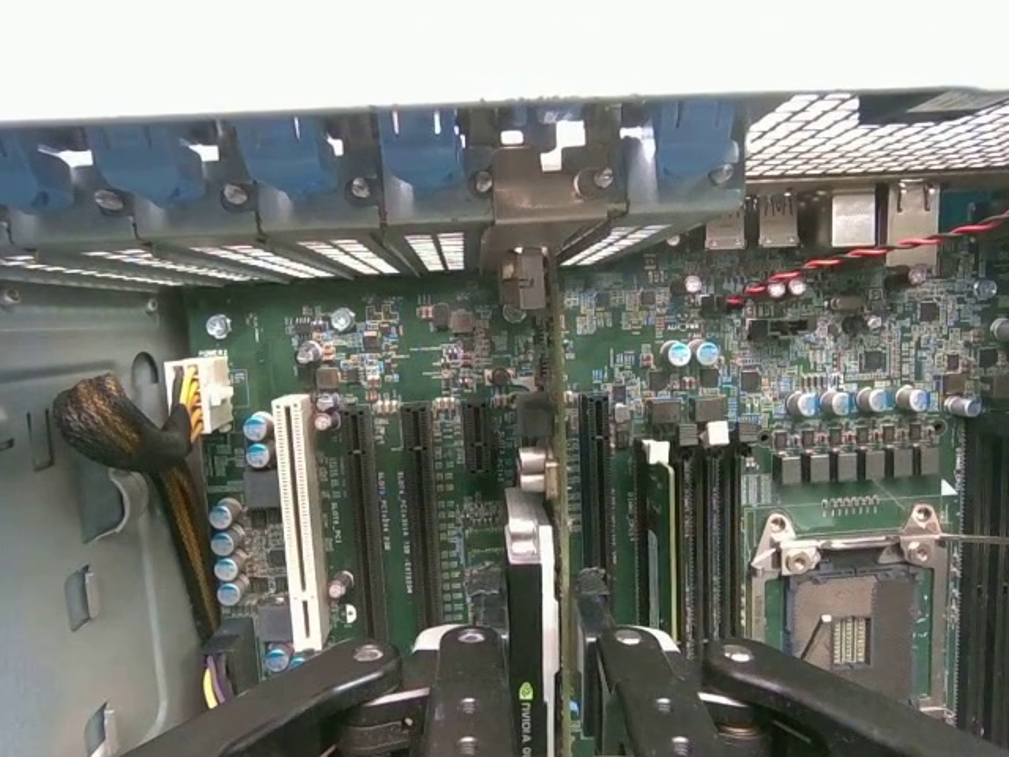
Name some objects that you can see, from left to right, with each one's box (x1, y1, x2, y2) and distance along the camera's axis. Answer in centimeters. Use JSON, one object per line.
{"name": "black cable bundle", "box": [54, 371, 219, 640], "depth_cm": 14.5}
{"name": "blue plastic latch", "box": [87, 125, 205, 207], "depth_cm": 9.0}
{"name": "white power connector", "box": [164, 356, 233, 435], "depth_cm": 19.7}
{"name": "silver cylindrical capacitor", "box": [208, 497, 243, 530], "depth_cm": 21.0}
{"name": "silver cylindrical capacitor", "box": [210, 525, 246, 557], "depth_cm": 21.0}
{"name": "silver cylindrical capacitor", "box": [213, 549, 248, 582], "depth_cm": 21.1}
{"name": "silver cylindrical capacitor", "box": [216, 576, 249, 607], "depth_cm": 21.2}
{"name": "blue plastic latch", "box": [233, 118, 339, 199], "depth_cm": 9.1}
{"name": "silver cylindrical capacitor", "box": [243, 412, 274, 442], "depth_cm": 20.7}
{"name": "white expansion slot", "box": [273, 394, 330, 651], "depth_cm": 20.2}
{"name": "black expansion slot", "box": [341, 405, 389, 640], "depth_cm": 21.0}
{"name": "blue plastic latch", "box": [378, 109, 464, 191], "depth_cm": 9.2}
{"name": "black expansion slot", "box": [400, 402, 441, 629], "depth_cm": 21.8}
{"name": "blue plastic latch", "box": [650, 99, 739, 183], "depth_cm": 9.3}
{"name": "silver cylindrical capacitor", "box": [785, 391, 818, 418], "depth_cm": 21.6}
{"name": "silver cylindrical capacitor", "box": [820, 390, 851, 416], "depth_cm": 21.6}
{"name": "silver cylindrical capacitor", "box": [856, 388, 889, 413], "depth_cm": 21.7}
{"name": "silver cylindrical capacitor", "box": [894, 386, 930, 413], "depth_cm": 21.7}
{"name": "silver cylindrical capacitor", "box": [944, 396, 982, 418], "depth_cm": 22.3}

